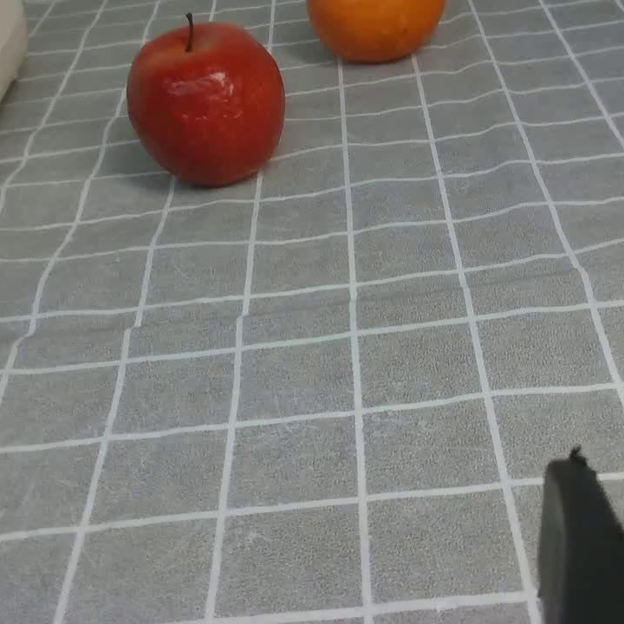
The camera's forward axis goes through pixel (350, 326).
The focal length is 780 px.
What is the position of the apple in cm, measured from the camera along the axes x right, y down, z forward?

(-7.0, -11.5, 37.9)

